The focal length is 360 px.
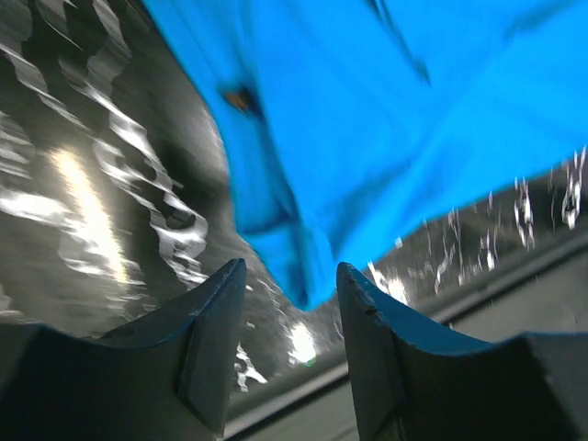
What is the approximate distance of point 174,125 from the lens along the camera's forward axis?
196mm

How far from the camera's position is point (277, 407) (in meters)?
0.282

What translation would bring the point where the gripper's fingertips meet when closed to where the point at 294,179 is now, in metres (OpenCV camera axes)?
(0.001, -0.046, 0.070)

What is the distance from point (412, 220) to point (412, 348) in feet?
0.637

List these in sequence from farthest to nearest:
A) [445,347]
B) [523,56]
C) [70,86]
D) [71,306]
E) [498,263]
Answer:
[498,263]
[523,56]
[71,306]
[70,86]
[445,347]

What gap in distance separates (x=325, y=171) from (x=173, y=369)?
6.90 inches

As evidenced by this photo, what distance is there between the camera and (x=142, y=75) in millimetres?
183

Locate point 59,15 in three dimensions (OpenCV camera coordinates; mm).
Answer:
(-110, -97, 164)

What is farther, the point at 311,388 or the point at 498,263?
the point at 498,263

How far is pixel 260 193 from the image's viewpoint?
21.8 cm

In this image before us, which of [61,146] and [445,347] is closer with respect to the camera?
[445,347]

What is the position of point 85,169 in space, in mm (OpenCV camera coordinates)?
(-110, -29, 186)

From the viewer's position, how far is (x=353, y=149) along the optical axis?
229 mm

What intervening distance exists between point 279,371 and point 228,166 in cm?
16.1

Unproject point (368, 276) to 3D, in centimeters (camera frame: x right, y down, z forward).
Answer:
(5.7, 4.0, 27.6)

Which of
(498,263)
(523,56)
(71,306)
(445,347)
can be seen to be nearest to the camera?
(445,347)

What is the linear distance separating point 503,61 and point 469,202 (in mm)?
106

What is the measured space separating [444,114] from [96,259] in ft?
0.791

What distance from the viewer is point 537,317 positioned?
0.370 metres

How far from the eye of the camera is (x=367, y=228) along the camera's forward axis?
0.230 m

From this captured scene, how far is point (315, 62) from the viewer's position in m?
0.206

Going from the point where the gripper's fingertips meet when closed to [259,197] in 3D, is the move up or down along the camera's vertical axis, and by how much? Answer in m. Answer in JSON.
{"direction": "up", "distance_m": 0.035}

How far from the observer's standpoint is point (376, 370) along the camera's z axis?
3.28 inches

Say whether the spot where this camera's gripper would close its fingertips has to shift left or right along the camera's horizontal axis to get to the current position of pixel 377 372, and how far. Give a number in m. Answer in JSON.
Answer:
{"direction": "right", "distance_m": 0.021}

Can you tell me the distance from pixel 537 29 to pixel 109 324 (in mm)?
355

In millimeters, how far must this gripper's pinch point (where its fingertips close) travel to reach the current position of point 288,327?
127

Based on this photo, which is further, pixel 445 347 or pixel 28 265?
pixel 28 265
